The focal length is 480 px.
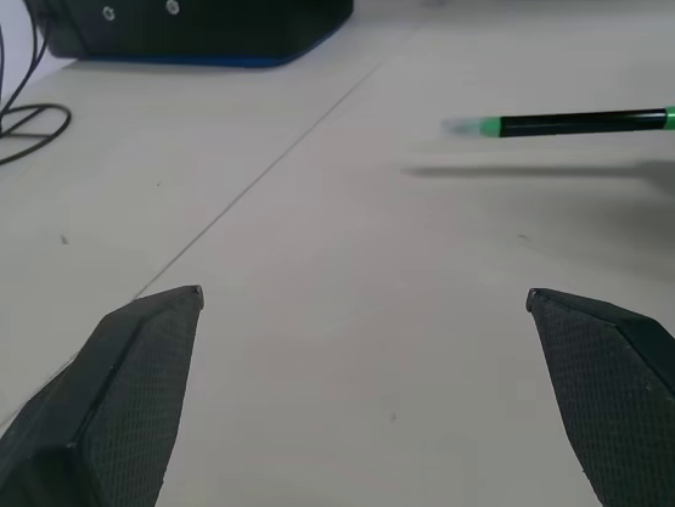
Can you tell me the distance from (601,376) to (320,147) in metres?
0.30

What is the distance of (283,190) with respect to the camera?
1.043 feet

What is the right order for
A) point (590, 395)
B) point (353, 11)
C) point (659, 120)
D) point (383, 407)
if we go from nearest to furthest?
point (590, 395), point (383, 407), point (659, 120), point (353, 11)

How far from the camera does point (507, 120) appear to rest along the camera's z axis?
280 mm

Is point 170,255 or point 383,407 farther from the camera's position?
point 170,255

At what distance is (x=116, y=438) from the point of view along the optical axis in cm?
6.2

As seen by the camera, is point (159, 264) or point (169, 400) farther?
point (159, 264)

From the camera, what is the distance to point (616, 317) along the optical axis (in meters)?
0.08

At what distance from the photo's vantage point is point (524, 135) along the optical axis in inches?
11.07

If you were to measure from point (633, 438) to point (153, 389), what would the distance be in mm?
72

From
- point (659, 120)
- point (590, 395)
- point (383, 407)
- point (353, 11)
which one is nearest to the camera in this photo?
point (590, 395)

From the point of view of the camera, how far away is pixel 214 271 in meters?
0.26

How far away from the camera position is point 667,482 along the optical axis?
0.06 m

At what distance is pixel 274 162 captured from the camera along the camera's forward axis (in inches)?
13.84

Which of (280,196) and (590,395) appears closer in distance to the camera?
(590,395)

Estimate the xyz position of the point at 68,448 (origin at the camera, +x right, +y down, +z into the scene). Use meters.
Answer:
(-0.031, 0.022, 0.053)

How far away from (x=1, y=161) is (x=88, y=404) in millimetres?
471

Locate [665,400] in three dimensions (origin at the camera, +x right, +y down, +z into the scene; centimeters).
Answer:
(4.3, 1.9, 6.3)

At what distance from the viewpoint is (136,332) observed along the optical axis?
0.07 metres

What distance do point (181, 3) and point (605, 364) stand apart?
1.780 ft

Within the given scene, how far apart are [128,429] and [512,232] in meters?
0.23

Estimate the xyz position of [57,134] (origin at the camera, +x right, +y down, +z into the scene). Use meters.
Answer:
(-0.270, -0.115, 0.454)

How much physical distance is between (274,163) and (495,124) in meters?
0.15
